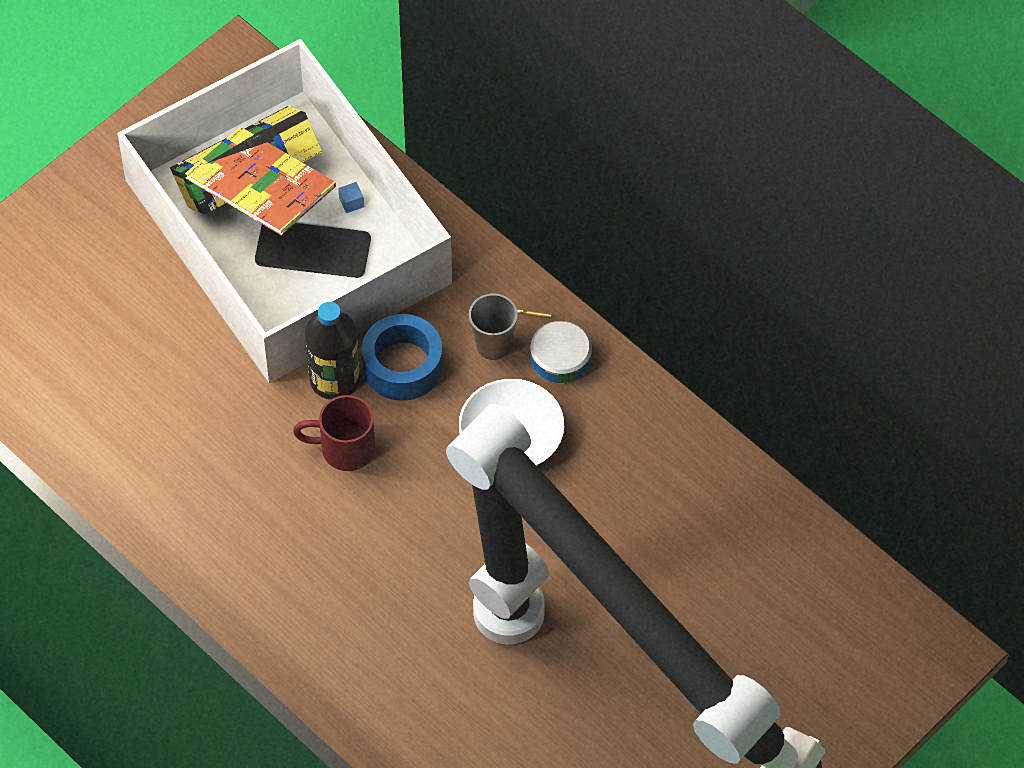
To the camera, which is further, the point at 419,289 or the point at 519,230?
the point at 519,230

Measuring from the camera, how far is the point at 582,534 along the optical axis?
13.526ft

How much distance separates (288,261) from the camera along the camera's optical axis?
15.755ft

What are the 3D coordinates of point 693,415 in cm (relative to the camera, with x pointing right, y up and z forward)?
(25.0, -4.3, 469.0)

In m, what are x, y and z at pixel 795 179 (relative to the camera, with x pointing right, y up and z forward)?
(0.401, 0.289, 4.823)

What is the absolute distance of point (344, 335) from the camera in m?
4.59

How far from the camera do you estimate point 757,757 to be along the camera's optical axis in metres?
4.09

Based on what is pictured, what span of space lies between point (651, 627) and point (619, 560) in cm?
9.4

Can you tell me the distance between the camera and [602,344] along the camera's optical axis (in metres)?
4.75

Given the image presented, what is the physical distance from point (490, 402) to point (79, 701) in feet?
2.74

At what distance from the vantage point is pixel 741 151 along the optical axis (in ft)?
16.04

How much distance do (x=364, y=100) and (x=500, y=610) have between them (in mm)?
1746

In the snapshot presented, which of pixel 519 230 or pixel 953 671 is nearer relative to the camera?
pixel 953 671

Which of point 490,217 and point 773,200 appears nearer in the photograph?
point 773,200

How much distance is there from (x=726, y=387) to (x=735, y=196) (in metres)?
0.53

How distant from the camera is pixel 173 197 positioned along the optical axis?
4.87 metres

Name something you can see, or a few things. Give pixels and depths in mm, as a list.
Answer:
- cup (493, 325): 4742 mm

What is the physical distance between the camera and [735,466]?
15.257 feet
